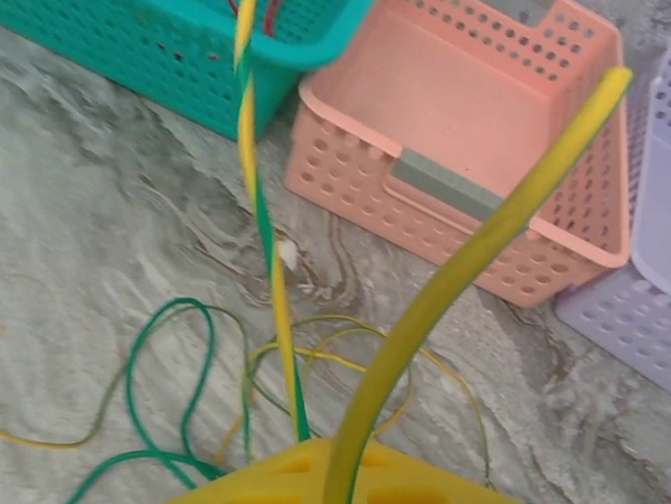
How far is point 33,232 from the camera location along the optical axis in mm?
268

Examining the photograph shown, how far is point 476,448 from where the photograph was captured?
28.6 centimetres

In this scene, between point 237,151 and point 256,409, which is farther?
point 237,151

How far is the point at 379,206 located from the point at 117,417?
18.6 cm

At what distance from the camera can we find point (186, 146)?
33.4cm

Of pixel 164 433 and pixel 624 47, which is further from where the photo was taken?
pixel 624 47

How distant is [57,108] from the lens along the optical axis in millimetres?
316

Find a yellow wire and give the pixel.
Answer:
(455, 271)

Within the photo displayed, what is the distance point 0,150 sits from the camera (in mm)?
288

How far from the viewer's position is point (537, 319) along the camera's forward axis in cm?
35.5

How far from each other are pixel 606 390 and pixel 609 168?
0.494ft

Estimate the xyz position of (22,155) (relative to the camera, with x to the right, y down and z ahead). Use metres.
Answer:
(-0.181, -0.056, 0.290)

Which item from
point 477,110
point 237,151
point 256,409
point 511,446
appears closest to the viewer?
point 256,409

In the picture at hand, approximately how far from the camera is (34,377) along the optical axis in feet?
0.757

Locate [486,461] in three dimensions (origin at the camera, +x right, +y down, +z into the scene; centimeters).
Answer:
(8.6, 11.8, 28.3)

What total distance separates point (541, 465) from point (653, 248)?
24.5cm

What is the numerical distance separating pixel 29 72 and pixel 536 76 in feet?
1.420

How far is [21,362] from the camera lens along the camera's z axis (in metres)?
0.232
